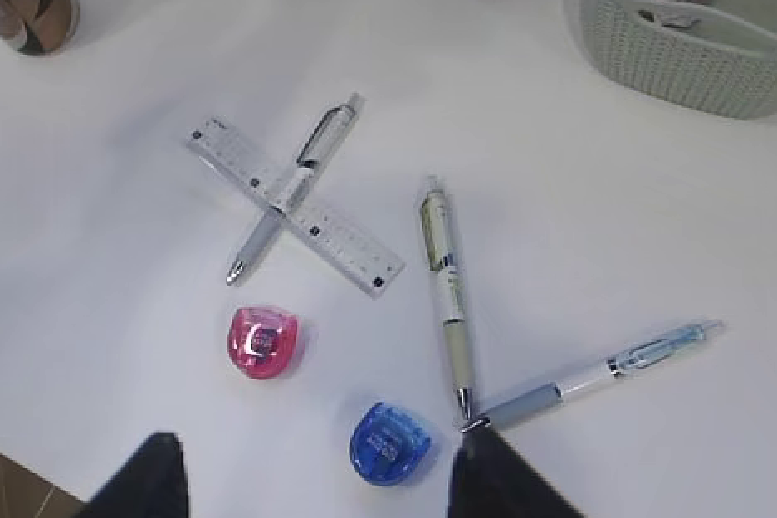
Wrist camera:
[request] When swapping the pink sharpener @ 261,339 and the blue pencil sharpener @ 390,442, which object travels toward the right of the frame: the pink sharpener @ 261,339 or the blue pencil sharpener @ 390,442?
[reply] The pink sharpener.
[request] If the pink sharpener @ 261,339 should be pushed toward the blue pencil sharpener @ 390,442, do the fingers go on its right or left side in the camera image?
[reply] Left.
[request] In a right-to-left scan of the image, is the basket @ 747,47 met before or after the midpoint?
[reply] Before.
